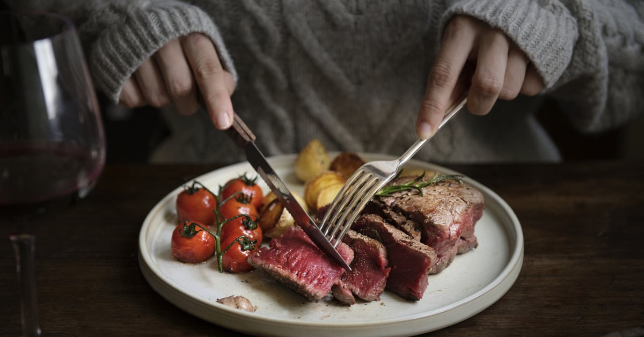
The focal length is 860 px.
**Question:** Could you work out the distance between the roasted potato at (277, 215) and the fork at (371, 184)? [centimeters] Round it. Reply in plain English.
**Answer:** Around 8 centimetres, point to point.

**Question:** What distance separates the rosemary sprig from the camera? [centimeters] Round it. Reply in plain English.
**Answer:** Close to 62 centimetres.

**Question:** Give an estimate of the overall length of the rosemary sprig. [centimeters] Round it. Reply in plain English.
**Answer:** Probably 6 centimetres.

